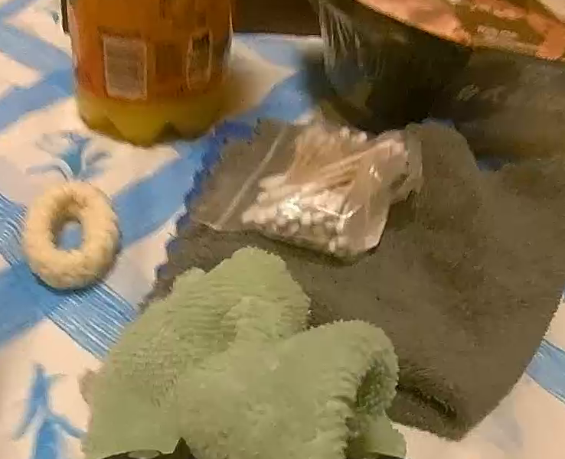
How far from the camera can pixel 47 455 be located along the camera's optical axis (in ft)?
0.557

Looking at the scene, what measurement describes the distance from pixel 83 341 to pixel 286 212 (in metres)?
0.095

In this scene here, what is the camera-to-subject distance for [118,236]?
23.2 cm

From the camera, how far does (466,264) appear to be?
23.8 centimetres

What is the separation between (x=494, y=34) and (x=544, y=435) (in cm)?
18.7

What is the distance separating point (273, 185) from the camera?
0.244m

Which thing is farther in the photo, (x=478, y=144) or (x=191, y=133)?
(x=478, y=144)

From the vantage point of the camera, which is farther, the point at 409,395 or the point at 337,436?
the point at 409,395

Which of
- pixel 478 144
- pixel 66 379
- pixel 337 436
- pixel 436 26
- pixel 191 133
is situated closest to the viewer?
pixel 337 436

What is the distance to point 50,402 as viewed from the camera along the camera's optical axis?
183 millimetres

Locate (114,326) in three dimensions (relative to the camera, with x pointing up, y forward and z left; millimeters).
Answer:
(-36, 210, 64)

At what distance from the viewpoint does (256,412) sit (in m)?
0.112

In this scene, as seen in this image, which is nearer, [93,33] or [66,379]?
[66,379]

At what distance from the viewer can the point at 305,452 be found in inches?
3.90

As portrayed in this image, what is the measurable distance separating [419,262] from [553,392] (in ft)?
0.276

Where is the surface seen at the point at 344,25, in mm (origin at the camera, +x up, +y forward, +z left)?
(101, 268, -31)

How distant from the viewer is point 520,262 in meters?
0.247

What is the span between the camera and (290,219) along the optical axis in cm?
22.8

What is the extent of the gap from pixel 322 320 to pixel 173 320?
0.072 metres

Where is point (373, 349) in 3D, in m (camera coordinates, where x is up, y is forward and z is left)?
(-0.025, 0.119, -0.020)

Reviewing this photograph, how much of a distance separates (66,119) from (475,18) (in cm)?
22.0

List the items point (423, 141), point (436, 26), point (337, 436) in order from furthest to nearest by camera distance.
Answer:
1. point (423, 141)
2. point (436, 26)
3. point (337, 436)

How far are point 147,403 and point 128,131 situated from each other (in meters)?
0.183
